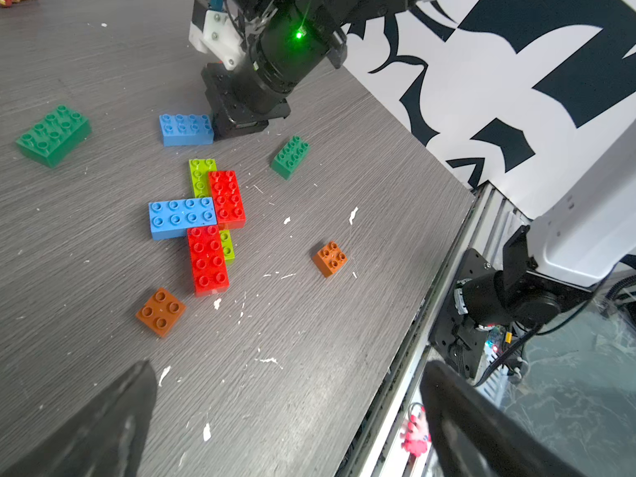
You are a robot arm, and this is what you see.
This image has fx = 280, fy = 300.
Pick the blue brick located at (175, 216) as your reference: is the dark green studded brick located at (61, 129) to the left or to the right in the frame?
left
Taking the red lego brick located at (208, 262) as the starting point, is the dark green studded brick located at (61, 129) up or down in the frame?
up
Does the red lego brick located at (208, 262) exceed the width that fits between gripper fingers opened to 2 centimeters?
yes
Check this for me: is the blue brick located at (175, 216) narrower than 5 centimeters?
yes
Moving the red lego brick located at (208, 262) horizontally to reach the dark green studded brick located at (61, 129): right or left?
left
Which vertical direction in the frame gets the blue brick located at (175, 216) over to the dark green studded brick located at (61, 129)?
up
